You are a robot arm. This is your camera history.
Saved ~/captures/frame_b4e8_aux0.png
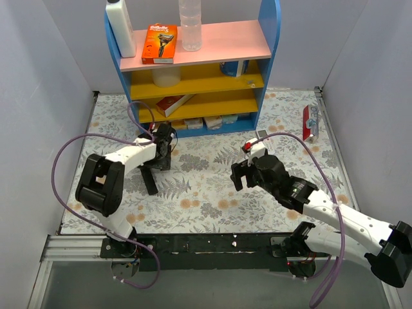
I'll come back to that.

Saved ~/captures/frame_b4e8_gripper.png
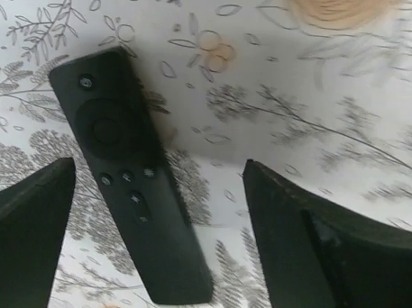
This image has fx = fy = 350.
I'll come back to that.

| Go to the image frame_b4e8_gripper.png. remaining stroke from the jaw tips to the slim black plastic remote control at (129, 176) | 0.9 cm. |
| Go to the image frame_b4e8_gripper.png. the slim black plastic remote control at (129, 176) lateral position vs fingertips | Left by 1.5 cm. |
